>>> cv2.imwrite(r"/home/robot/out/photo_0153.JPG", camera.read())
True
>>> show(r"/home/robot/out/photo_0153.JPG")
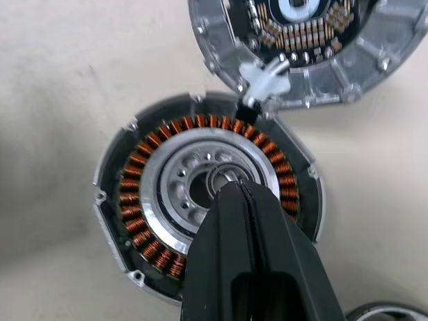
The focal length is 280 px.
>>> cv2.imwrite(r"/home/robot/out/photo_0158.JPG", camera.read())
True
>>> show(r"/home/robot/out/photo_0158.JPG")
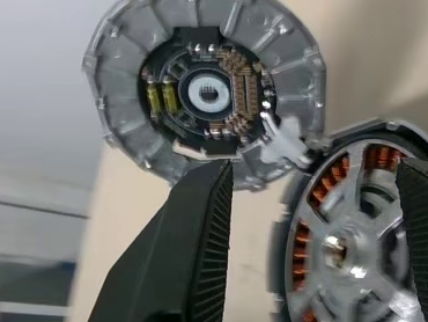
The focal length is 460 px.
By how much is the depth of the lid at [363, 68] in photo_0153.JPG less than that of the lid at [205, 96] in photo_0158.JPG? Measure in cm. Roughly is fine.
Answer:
5 cm
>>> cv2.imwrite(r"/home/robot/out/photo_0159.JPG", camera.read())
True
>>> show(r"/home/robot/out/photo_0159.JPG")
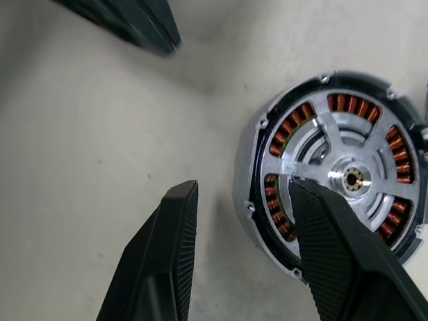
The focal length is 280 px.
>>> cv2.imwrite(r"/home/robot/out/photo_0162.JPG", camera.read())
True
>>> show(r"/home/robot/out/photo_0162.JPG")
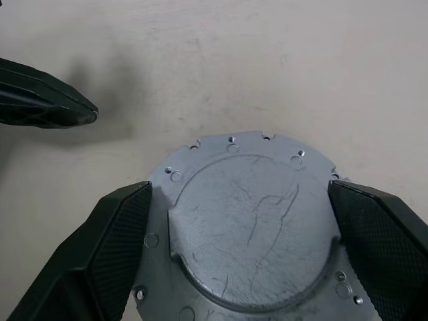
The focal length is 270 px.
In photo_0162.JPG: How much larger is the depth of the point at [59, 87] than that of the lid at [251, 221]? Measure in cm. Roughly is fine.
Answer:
6 cm
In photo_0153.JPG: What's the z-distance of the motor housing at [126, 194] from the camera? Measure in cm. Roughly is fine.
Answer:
11 cm
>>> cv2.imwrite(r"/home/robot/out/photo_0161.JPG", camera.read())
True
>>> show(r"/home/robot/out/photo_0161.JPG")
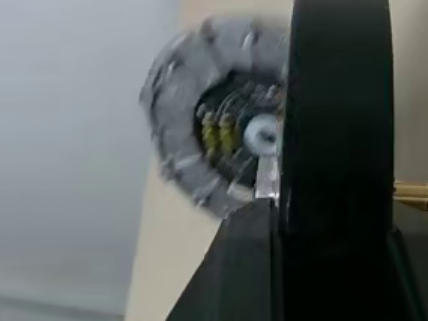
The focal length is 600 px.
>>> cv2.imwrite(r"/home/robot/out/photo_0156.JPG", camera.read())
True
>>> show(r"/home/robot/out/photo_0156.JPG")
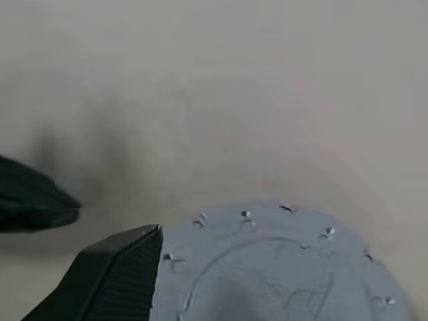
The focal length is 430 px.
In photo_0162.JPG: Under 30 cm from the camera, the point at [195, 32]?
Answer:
Yes
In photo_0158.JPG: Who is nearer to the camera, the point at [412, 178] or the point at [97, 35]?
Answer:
The point at [412, 178]
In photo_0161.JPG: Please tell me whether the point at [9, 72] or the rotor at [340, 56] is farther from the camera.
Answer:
The point at [9, 72]
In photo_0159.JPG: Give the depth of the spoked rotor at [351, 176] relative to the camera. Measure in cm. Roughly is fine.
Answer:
12 cm
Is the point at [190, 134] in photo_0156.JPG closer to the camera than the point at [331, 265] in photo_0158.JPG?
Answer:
No
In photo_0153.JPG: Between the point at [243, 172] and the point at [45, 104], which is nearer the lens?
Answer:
The point at [243, 172]
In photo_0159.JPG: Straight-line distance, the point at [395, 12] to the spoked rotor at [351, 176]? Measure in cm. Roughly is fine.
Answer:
10 cm
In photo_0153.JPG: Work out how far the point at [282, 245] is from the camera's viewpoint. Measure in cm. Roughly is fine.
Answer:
6 cm
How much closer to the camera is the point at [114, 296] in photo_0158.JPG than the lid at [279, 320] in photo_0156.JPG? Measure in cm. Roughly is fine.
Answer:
4 cm
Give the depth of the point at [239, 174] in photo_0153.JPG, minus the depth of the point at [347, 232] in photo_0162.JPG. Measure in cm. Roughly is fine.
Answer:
4 cm
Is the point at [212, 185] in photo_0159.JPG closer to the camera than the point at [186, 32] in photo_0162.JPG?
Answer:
Yes
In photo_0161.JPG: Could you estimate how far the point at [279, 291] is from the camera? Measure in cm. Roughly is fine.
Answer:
7 cm
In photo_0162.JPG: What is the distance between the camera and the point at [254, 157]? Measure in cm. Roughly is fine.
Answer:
11 cm
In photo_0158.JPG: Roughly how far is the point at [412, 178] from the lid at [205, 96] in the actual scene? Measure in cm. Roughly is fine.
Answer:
8 cm
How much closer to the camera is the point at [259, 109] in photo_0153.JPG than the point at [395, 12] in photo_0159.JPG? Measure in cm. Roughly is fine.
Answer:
2 cm
